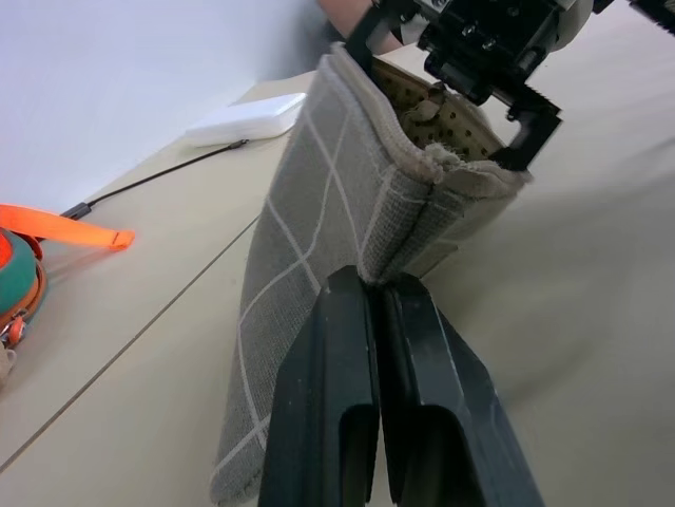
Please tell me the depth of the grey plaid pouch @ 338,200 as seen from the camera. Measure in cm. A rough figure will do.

About 12 centimeters.

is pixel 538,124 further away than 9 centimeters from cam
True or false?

True.

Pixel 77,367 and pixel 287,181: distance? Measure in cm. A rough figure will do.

About 19 centimeters.

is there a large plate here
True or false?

False.

